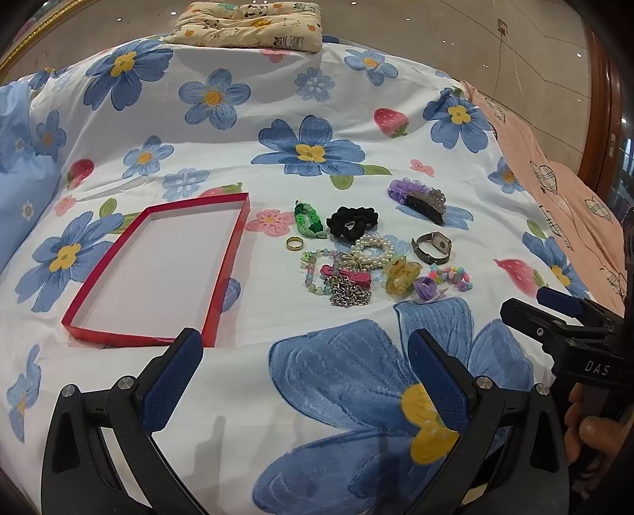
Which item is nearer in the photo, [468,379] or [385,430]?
[468,379]

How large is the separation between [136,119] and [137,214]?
29.0 centimetres

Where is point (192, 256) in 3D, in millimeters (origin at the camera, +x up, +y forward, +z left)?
(5, 310, 154)

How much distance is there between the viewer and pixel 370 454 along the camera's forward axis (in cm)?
12.2

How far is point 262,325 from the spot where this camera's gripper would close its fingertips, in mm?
104

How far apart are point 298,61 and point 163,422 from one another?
73.7 cm

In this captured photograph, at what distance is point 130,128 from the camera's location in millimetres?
442

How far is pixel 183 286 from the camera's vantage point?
0.874 ft

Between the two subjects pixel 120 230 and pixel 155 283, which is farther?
pixel 120 230

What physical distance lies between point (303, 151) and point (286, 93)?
182 mm

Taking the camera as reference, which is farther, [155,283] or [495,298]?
[155,283]

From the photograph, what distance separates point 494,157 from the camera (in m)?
0.524

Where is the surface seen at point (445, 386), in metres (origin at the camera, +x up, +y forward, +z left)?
(-0.045, 0.069, -0.051)

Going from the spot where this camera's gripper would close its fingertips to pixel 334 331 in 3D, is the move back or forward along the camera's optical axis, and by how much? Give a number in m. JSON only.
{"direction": "forward", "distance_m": 0.054}

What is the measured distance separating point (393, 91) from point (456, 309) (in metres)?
0.694

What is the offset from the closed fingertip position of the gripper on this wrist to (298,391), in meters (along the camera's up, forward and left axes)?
(-0.060, 0.030, 0.005)

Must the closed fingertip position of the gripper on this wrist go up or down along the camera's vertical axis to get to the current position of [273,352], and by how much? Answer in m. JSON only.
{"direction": "down", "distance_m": 0.033}

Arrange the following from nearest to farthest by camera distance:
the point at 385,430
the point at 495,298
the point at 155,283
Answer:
the point at 385,430 < the point at 495,298 < the point at 155,283

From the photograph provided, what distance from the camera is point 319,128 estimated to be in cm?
59.8

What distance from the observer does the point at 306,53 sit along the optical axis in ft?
1.624

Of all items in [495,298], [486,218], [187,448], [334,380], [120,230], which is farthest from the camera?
[486,218]

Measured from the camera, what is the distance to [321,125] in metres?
0.597

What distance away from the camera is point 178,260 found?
0.303 metres

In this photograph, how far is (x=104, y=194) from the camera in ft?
1.386

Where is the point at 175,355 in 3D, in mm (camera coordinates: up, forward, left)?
(-37, 80, 50)

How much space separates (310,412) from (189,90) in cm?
67.1

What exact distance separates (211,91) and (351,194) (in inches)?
17.26
